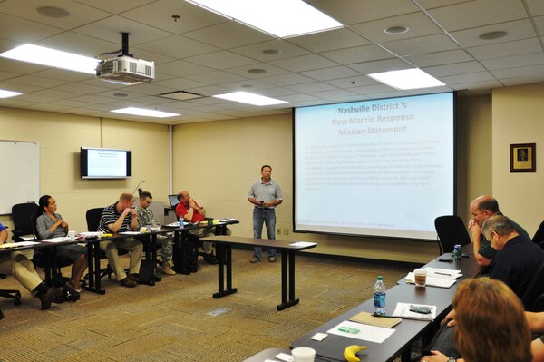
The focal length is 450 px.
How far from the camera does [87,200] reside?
831cm

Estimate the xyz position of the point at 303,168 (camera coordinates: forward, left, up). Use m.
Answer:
(7.70, -0.54, 0.22)

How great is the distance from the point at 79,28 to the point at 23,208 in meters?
4.52

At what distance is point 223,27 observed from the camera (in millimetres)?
3539

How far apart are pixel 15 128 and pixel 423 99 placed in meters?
6.43

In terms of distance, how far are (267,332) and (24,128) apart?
568 centimetres

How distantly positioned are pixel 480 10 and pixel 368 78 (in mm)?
2253

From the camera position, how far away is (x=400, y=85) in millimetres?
5895

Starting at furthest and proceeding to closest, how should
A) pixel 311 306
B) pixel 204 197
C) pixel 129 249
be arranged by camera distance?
1. pixel 204 197
2. pixel 129 249
3. pixel 311 306

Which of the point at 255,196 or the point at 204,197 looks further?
the point at 204,197

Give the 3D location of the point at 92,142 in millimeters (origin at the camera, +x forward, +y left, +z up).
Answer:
(8367, 3357, 710)

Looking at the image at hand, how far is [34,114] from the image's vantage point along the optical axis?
296 inches

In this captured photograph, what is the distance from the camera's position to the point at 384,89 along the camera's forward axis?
19.9 ft

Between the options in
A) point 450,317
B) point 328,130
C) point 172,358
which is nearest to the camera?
point 450,317

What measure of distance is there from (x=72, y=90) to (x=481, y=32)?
4.91 meters

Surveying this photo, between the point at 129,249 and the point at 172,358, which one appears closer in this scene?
the point at 172,358

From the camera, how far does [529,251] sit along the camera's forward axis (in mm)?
2607

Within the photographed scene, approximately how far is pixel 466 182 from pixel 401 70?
2526mm

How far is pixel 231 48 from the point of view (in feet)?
13.5

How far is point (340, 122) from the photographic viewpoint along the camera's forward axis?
7277 mm

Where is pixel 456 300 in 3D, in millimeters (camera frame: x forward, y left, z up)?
(1442, -593, -385)

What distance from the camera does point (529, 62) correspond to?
4594mm

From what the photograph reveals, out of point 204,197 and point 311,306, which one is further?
point 204,197
